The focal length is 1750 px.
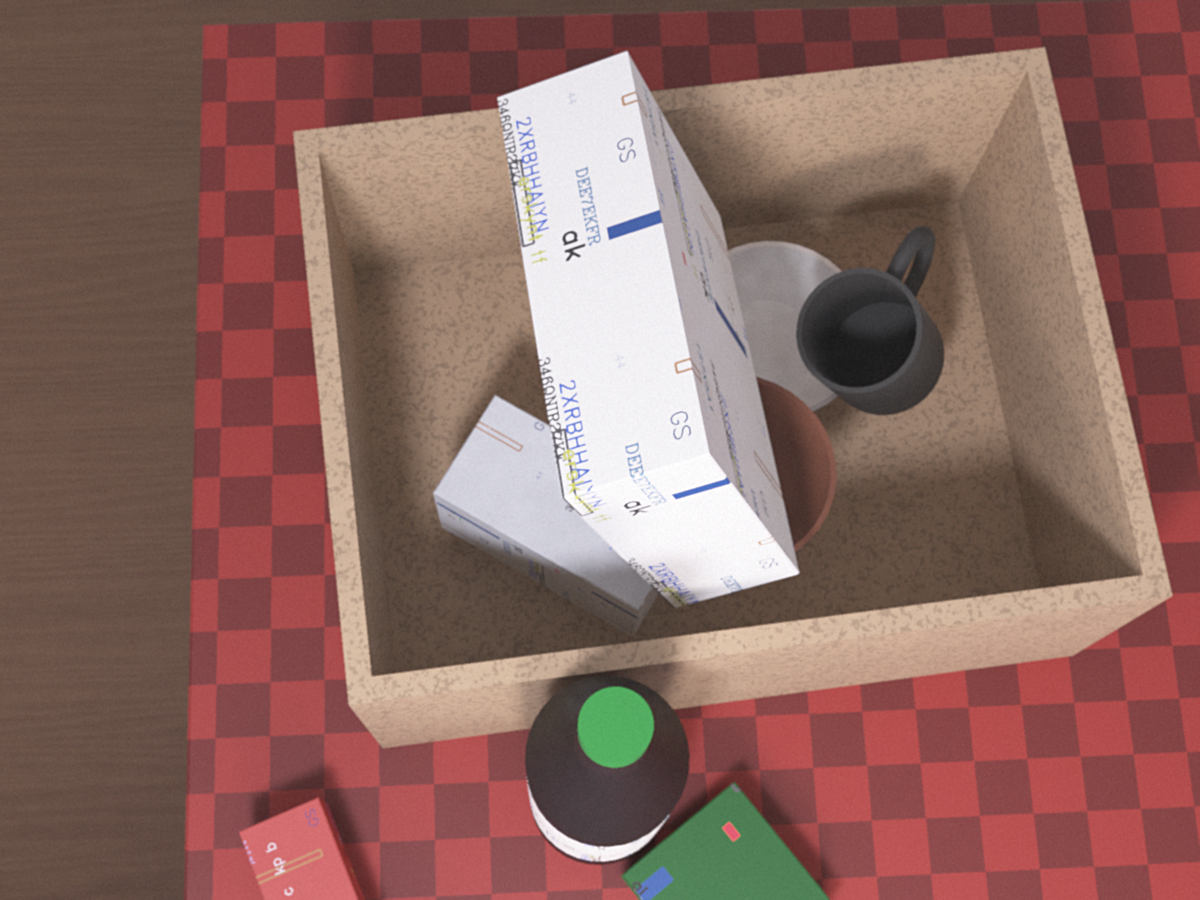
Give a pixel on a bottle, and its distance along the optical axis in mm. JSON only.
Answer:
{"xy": [605, 768], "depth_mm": 717}

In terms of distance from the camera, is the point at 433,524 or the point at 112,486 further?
the point at 112,486

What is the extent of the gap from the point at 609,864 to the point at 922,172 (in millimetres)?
442

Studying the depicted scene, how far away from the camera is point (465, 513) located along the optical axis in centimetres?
94.9

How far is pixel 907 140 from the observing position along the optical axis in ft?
3.255

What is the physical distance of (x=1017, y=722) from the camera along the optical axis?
1.000 m

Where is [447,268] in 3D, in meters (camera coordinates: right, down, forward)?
(-0.093, -0.111, 1.067)

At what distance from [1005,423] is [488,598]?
0.325m

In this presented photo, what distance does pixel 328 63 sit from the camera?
1.108 meters

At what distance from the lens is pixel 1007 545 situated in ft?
3.368

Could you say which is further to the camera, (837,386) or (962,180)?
(962,180)

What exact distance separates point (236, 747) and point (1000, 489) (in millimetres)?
468

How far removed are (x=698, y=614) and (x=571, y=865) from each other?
0.159 m

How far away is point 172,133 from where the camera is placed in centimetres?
194.0

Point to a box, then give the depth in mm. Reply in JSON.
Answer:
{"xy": [533, 518], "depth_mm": 943}

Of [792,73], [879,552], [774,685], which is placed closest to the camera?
[774,685]

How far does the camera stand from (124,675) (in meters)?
1.769

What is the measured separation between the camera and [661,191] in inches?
31.40

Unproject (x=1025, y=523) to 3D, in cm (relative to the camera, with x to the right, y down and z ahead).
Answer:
(25.1, 4.3, 103.1)
